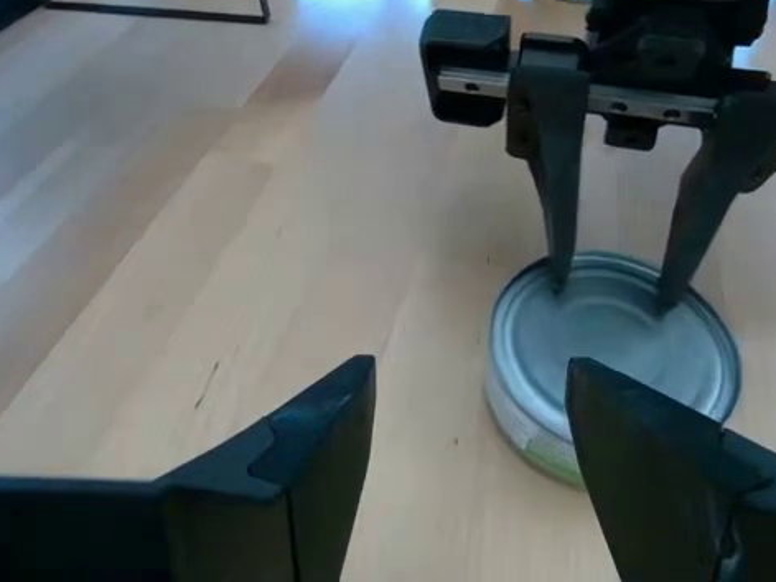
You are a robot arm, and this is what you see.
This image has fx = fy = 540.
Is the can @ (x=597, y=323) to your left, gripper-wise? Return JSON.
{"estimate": false}

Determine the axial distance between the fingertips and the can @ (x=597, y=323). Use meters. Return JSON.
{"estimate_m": 0.102}

